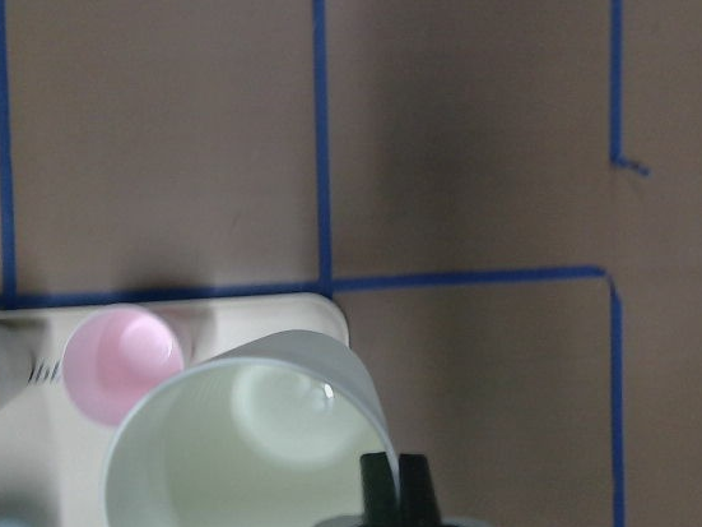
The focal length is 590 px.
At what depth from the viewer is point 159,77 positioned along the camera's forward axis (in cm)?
44.0

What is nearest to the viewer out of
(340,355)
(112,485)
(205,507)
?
(112,485)

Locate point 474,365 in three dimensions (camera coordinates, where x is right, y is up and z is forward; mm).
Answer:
(99, -82, 473)

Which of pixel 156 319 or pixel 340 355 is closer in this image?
pixel 340 355

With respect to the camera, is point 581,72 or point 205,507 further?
point 581,72

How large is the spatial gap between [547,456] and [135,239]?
37.1 cm

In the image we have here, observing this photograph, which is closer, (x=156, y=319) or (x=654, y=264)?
(x=156, y=319)

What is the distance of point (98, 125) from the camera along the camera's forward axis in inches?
17.36

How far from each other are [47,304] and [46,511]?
15.6 centimetres

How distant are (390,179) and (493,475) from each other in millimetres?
256

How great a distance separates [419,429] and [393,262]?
138 mm

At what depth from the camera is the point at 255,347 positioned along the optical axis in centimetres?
18.3

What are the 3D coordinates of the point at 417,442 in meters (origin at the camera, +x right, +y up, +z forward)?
(0.054, -0.145, 0.476)

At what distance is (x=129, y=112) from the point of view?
1.448 feet

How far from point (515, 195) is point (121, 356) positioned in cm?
32.0

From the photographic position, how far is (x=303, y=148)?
0.451 meters

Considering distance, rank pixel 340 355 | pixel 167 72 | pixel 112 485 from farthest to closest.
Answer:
pixel 167 72 > pixel 340 355 > pixel 112 485

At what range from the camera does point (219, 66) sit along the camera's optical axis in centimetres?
44.2

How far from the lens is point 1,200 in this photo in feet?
1.449

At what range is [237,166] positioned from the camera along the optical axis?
0.449 m

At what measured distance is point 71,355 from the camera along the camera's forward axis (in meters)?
0.400

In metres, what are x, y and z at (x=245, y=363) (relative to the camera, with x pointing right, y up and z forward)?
(-0.029, -0.027, 0.160)

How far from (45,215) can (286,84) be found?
20.4cm
